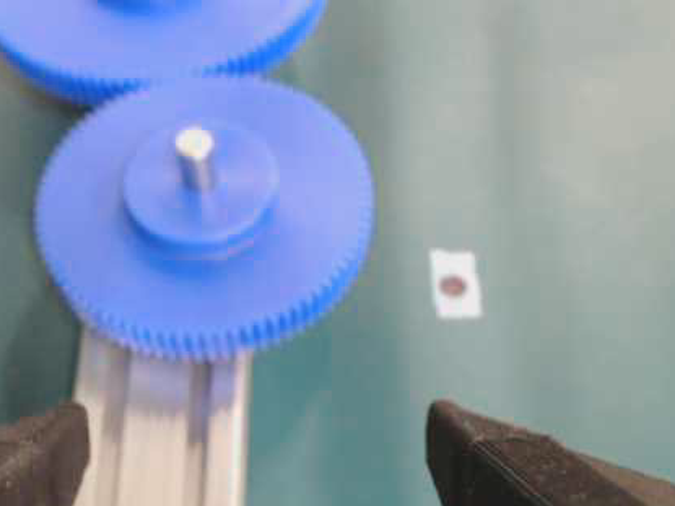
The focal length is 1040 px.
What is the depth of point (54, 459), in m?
0.15
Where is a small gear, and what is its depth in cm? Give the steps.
Location: (274, 228)
Endpoints: (39, 249), (371, 187)
Size in the image = √((371 - 39)² + (249 - 187)²) = 338 px
Actual size ≈ 12.1 cm
Depth = focal length · actual size / size in the image = 1040 · 12.1 / 338 = 37.2 cm
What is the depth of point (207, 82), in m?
0.40
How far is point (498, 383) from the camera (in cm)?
39.4
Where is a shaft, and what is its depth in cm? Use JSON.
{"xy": [195, 155], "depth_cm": 34.8}
